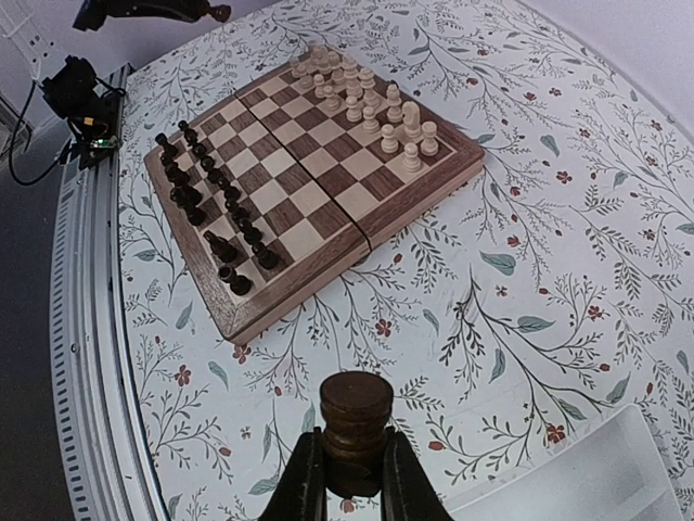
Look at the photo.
Query: For this image, determine the depth of the surface at (388, 160). (Unit: cm)
Result: Somewhere near 33.5 centimeters.
Query: how far behind the surface at (272, 433), depth-wise, is the surface at (286, 162), in cm?
Result: That's about 8.8 centimeters.
Query: The surface at (159, 248) — depth, in cm?
Result: Estimated at 36.9 centimeters.
Query: which is nearer, the surface at (468, 150) or the surface at (176, 18)
Result: The surface at (176, 18) is nearer the lens.
Query: Could you tell me how far apart the surface at (468, 150) and the surface at (272, 433) really are, in cm?
Result: About 30.2 centimeters apart.
